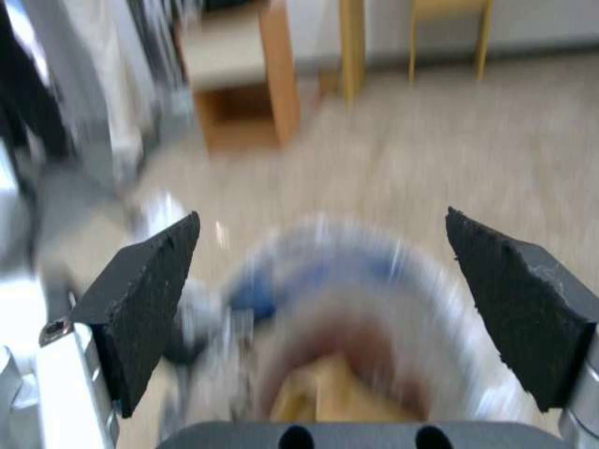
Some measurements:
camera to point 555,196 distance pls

Approximately 899 mm.

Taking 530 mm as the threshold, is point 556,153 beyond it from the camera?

yes

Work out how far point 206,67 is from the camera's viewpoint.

1211 mm.

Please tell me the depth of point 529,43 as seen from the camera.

That's 1568 mm.

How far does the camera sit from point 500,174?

I'd estimate 1015 mm.

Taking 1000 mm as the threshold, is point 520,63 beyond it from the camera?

yes

